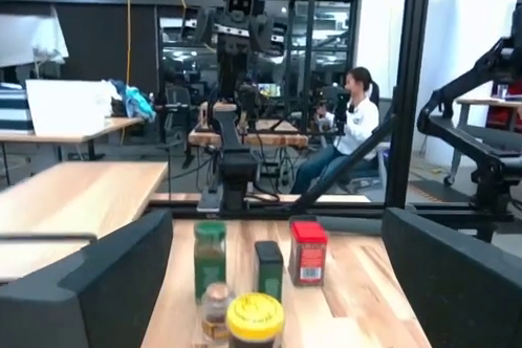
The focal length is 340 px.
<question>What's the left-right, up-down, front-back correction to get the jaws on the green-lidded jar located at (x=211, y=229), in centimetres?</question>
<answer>Left: 6.6 centimeters / down: 17.7 centimeters / forward: 30.3 centimeters.</answer>
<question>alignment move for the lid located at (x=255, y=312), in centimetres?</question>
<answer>Left: 0.8 centimeters / down: 15.8 centimeters.</answer>
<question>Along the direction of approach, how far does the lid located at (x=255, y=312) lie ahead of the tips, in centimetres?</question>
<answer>13.1 centimeters.</answer>
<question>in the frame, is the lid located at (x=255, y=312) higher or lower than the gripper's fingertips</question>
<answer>Lower.</answer>
